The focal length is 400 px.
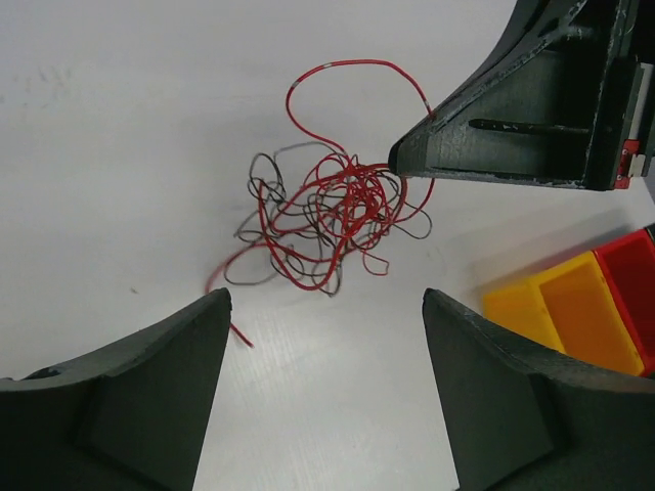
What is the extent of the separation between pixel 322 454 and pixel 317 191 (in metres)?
0.252

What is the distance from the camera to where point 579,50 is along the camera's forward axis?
165 mm

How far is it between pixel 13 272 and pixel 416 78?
486 millimetres

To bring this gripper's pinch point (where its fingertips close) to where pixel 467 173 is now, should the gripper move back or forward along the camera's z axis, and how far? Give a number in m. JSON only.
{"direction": "forward", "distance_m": 0.021}

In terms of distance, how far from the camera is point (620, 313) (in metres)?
0.445

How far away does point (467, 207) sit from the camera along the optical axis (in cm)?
50.4

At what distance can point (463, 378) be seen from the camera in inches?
4.14

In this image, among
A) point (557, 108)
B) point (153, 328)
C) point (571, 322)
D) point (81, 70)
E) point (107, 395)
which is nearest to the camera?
point (107, 395)

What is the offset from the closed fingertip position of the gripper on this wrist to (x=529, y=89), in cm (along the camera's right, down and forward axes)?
(8.6, -8.6, 1.9)

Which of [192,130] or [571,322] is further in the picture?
[571,322]

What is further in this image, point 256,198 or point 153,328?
point 256,198

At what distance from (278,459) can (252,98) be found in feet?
1.146

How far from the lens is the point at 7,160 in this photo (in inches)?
12.45

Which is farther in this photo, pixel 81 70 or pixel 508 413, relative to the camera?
pixel 81 70

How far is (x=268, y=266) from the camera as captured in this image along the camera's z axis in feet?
1.246

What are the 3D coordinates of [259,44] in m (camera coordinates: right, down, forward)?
(-0.078, -0.230, 0.442)

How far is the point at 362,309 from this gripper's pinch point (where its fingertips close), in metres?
0.264

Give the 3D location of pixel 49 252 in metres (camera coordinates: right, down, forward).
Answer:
(-0.220, 0.000, 0.311)

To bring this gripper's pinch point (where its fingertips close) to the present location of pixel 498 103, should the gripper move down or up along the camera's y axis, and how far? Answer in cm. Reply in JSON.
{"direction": "up", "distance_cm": 8.0}

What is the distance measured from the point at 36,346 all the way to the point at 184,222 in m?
0.145

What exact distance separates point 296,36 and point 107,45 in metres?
0.202

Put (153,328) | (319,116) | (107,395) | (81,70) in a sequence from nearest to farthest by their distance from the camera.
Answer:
(107,395)
(153,328)
(81,70)
(319,116)

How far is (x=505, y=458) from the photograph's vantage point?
0.265 feet

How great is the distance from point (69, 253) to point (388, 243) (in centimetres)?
29.9

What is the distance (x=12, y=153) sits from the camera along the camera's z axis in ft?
1.045

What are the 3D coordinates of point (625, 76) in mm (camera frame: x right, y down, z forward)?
(115, -68, 155)

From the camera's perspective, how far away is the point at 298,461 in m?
0.345
